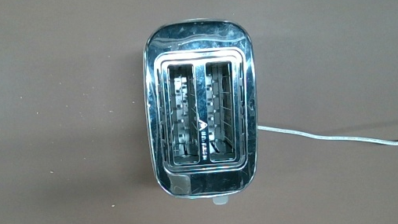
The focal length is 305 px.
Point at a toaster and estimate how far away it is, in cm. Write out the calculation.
Position in the image: (202, 107)
Opposite edges: (197, 20), (204, 197)
Apparent size = √((204 - 197)² + (197 - 20)²) = 177 px
Physical size ≈ 24.6 cm
Distance from the camera = focal length × physical size / apparent size = 305 × 24.6 / 177 = 42.4 cm
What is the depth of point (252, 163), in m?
0.439
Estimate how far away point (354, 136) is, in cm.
61.5
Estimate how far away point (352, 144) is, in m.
0.618
